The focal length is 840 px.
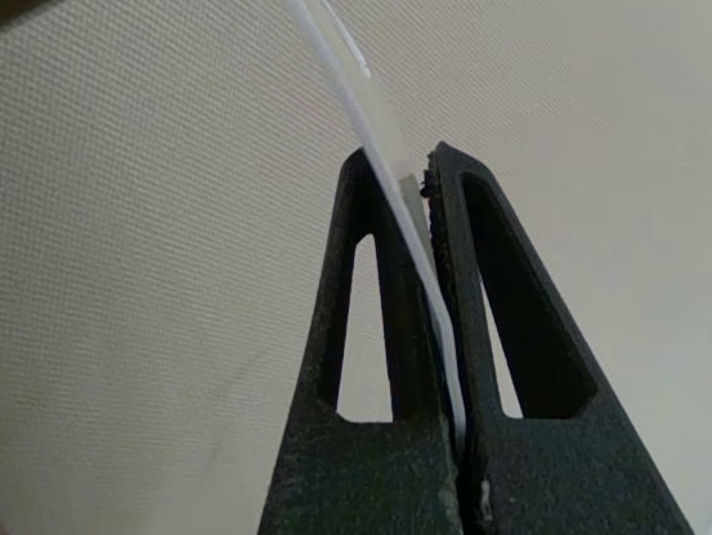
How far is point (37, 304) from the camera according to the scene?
0.268 m

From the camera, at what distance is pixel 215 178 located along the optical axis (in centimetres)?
29.6

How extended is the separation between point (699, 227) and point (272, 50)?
465 mm

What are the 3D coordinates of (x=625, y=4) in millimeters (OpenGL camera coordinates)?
(145, 141, -438)

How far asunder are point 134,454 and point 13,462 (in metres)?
0.051

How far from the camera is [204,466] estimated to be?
14.13 inches

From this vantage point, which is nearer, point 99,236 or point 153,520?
point 99,236

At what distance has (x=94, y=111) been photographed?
0.818 feet

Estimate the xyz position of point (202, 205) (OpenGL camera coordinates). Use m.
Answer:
(-0.054, 0.022, -0.298)

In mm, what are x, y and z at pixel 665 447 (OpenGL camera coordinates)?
(289, -167, -792)

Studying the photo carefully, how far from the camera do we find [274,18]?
281 millimetres

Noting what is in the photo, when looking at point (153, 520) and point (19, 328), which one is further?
point (153, 520)

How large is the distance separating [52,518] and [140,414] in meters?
0.048

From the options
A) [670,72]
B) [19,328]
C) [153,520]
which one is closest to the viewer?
[19,328]

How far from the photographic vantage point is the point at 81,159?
25.5 cm

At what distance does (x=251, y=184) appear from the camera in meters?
0.309

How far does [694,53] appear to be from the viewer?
520mm

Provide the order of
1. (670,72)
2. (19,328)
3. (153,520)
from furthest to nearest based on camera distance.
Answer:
1. (670,72)
2. (153,520)
3. (19,328)

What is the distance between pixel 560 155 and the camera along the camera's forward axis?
45.5cm

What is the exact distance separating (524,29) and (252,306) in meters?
0.181

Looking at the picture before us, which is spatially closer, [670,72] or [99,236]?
[99,236]

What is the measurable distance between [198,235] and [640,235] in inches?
14.53

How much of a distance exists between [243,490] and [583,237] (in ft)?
0.860
